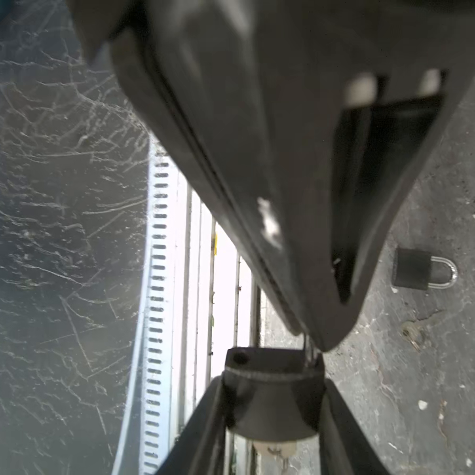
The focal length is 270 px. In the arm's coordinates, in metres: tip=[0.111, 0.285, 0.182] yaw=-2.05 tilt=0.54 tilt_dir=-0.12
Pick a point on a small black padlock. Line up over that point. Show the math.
Small black padlock: at (270, 366)
Spot straight below the gripper: (269, 389)
Error right in the image ≈ 0.002 m
Error up in the image ≈ 0.011 m
Image right, in the arm's axes = (cos(yaw), sin(yaw)) = (cos(-2.05), sin(-2.05)) = (-0.461, -0.887)
Image up, in the arm's axes = (-sin(yaw), cos(yaw)) = (0.887, -0.461)
Move = error right * image right + error up * image up = 0.002 * (-0.461, -0.887) + 0.011 * (0.887, -0.461) = (0.009, -0.007) m
Goal = tip + move = (0.111, 0.285) + (0.009, -0.007) = (0.120, 0.278) m
Distance to move = sqrt(0.009^2 + (-0.007)^2) = 0.011 m
Lined up before moving (within 0.02 m)? 0.011 < 0.02, so yes
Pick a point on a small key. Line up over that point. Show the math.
Small key: at (413, 333)
Spot straight below the gripper: (269, 389)
Error right in the image ≈ 0.096 m
Error up in the image ≈ -0.027 m (measured in the arm's xy plane; from this camera angle, the point appears above the landing spot)
Image right, in the arm's axes = (cos(yaw), sin(yaw)) = (cos(-2.05), sin(-2.05)) = (-0.461, -0.887)
Image up, in the arm's axes = (-sin(yaw), cos(yaw)) = (0.887, -0.461)
Move = error right * image right + error up * image up = 0.096 * (-0.461, -0.887) + (-0.027) * (0.887, -0.461) = (-0.068, -0.073) m
Goal = tip + move = (0.111, 0.285) + (-0.068, -0.073) = (0.043, 0.212) m
Distance to move = sqrt((-0.068)^2 + (-0.073)^2) = 0.100 m
Lined up before moving (within 0.02 m)? 0.100 >= 0.02, so no
